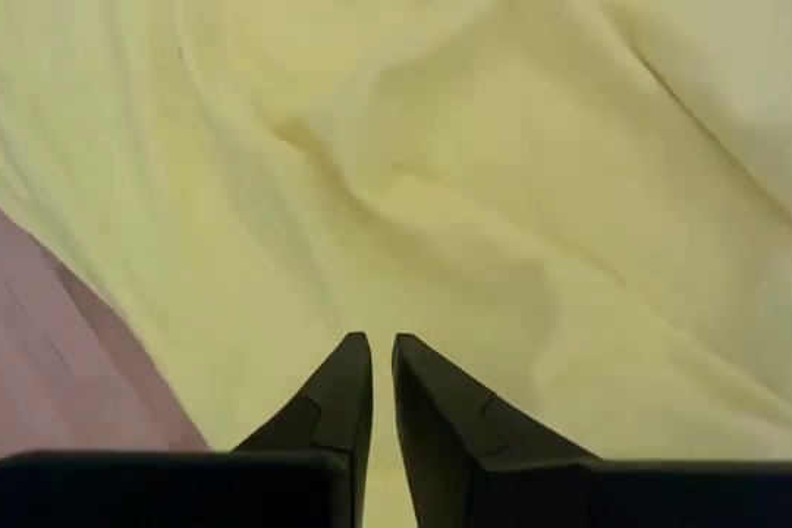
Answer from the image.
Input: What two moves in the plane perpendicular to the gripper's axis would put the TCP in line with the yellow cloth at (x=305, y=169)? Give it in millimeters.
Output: Left by 24 mm, up by 22 mm
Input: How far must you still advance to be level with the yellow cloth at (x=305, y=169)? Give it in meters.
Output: 0.112 m
